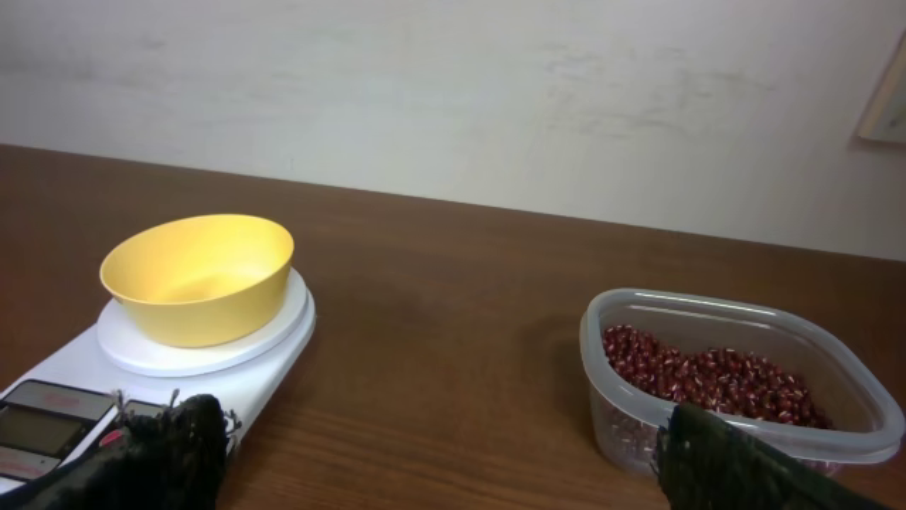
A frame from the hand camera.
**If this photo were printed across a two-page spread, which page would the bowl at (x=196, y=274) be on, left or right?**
left

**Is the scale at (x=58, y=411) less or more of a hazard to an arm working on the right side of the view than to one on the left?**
less

